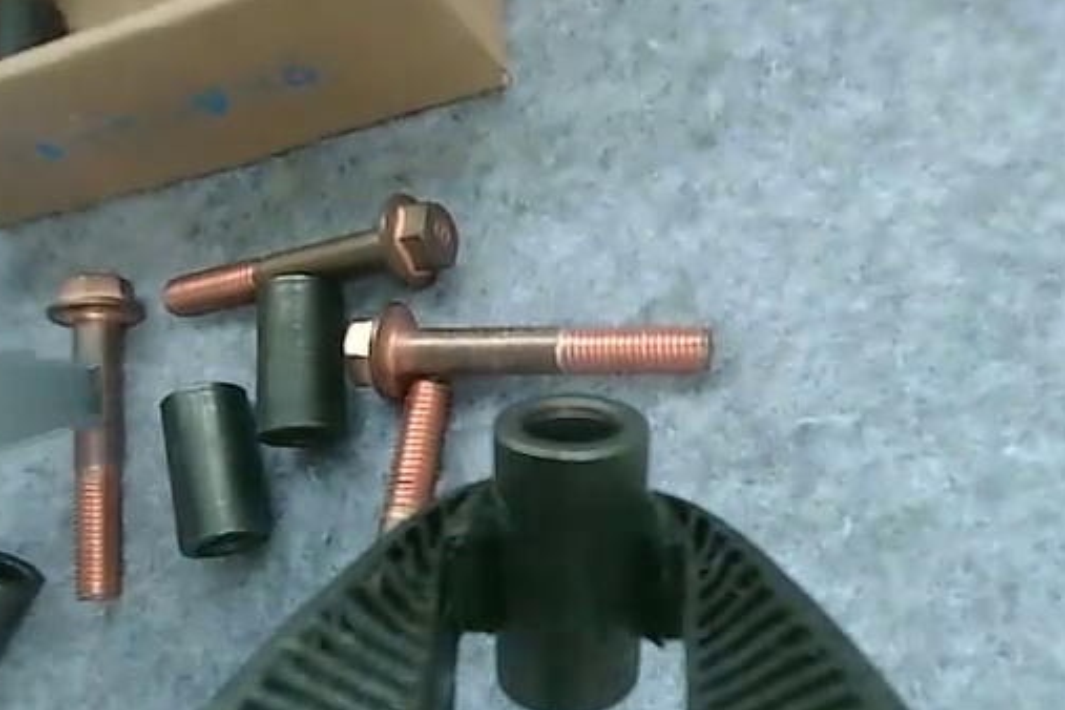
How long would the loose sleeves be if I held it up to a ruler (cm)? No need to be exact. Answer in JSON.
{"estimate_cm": 4}
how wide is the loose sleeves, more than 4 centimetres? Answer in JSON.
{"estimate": false}
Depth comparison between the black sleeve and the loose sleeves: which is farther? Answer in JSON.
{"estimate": "loose sleeves"}
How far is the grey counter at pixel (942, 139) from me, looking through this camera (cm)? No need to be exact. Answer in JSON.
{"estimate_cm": 19}
